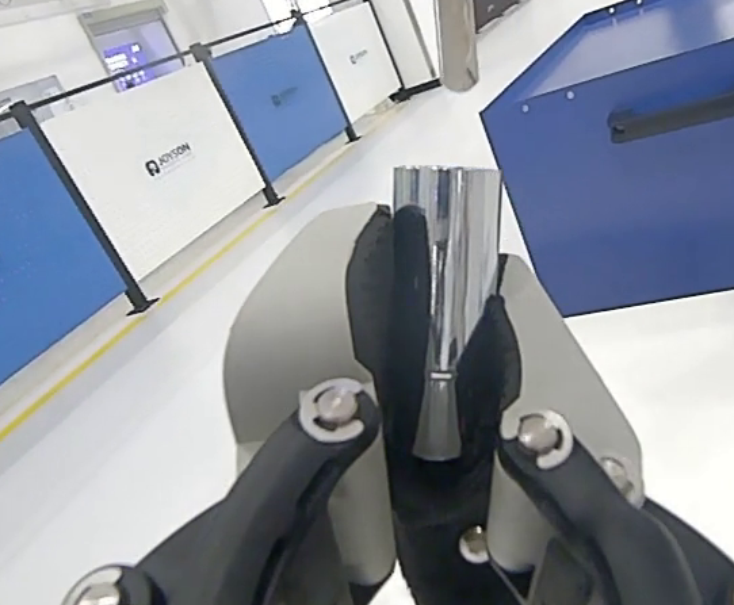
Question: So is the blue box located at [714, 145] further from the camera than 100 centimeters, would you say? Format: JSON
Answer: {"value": false}

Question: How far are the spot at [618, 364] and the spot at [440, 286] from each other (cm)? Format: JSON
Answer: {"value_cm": 50.2}

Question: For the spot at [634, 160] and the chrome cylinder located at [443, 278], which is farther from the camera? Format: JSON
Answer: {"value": "spot at [634, 160]"}

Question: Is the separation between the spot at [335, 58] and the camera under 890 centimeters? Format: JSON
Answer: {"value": true}

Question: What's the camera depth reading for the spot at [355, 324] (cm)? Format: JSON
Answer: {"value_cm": 10.1}

